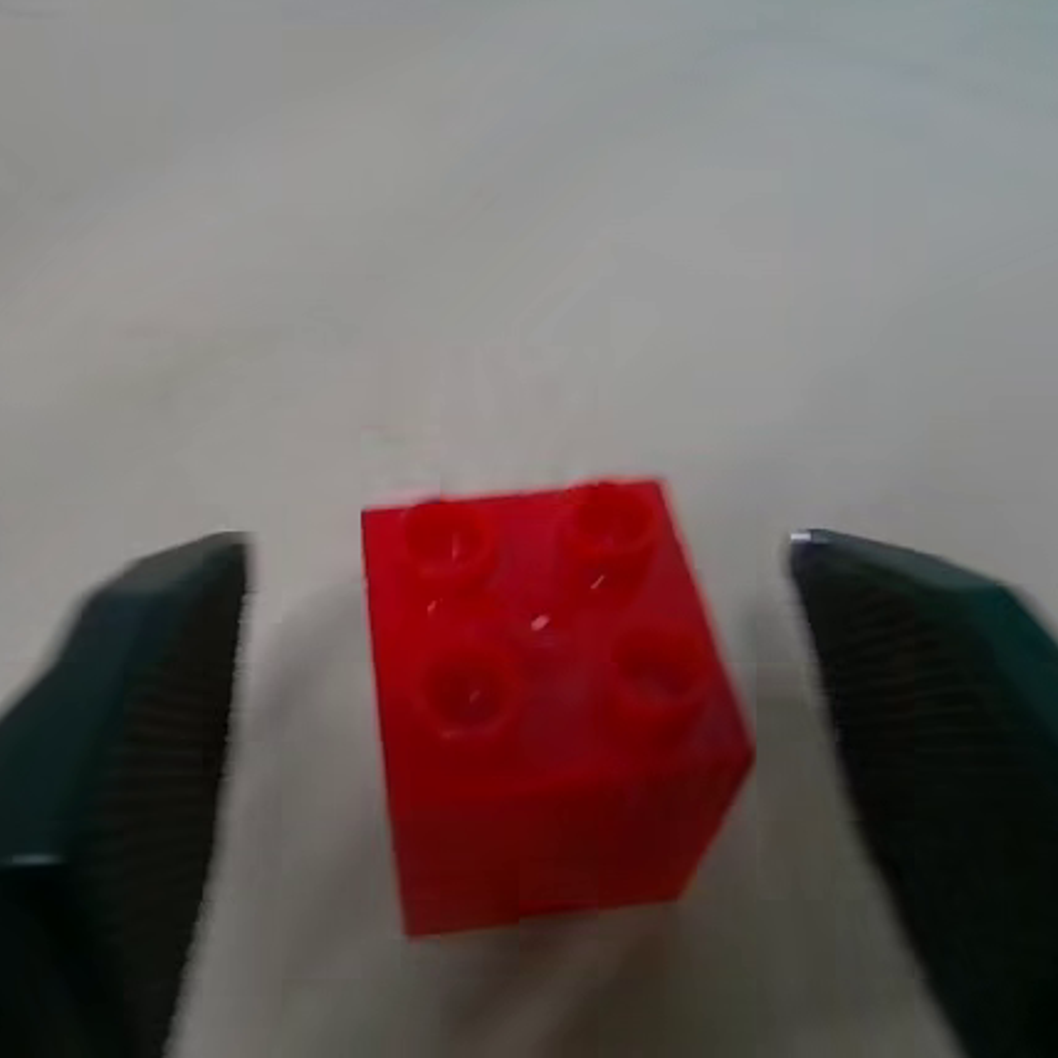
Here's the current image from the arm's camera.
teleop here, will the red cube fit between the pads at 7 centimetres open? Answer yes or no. Yes
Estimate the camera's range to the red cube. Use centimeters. Around 8.3 centimetres
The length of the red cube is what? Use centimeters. Around 4.4 centimetres
